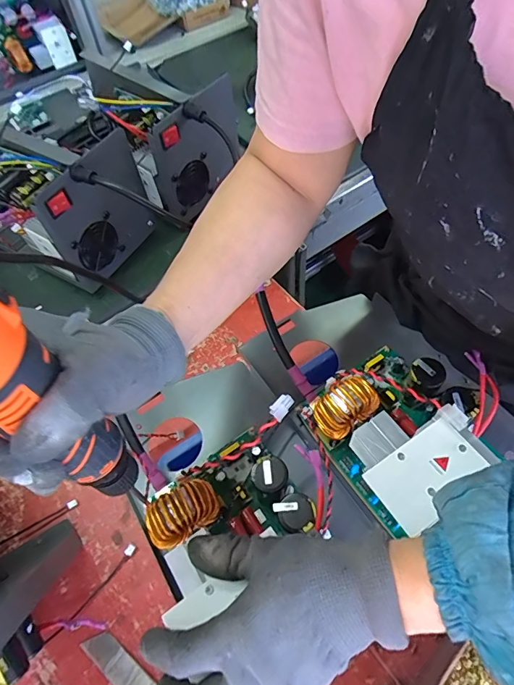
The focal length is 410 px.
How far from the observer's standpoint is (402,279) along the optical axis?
426mm

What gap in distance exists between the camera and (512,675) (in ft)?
0.606

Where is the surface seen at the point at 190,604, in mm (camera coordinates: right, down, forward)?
(-43, 170, 267)

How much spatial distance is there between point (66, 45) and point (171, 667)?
106.8 centimetres

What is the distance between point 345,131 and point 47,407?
258mm

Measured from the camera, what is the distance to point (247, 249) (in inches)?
11.84

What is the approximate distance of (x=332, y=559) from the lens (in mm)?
239

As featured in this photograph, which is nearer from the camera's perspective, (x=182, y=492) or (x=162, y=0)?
(x=182, y=492)

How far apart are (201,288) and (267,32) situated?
0.528ft

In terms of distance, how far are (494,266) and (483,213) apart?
1.15 inches

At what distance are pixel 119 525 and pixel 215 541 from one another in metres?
0.231

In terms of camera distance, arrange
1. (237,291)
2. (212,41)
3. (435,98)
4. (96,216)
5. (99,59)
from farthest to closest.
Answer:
(212,41) > (99,59) > (96,216) > (237,291) > (435,98)

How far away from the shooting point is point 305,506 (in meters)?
0.307

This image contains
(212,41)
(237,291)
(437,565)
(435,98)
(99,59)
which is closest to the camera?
(435,98)

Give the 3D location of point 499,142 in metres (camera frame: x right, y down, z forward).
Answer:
(0.090, -0.074, 0.153)

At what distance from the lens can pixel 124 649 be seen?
15.39 inches

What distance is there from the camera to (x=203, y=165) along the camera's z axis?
0.617m

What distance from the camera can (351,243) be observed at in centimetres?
83.8

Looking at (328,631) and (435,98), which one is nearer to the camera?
(435,98)

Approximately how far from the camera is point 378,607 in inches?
8.68

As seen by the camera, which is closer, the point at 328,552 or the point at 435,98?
the point at 435,98

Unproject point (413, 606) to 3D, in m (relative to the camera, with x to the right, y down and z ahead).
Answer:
(0.083, 0.140, 0.218)

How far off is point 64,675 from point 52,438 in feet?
1.175
